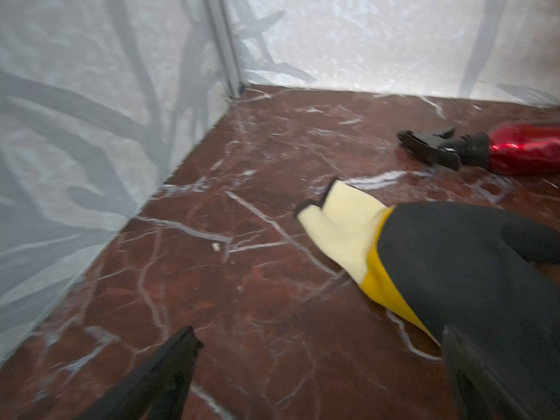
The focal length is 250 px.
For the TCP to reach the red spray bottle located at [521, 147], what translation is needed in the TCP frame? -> Should be 19.0 centimetres right, 2.3 centimetres up and 16.2 centimetres forward.
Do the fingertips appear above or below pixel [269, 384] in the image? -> In the image, the fingertips are above pixel [269, 384].
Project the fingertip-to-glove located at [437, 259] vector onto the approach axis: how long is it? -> It's 6.7 centimetres.
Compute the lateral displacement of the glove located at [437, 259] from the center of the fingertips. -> It comes to 8.0 centimetres right.
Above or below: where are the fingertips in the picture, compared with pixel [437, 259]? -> The fingertips appear below pixel [437, 259] in the picture.
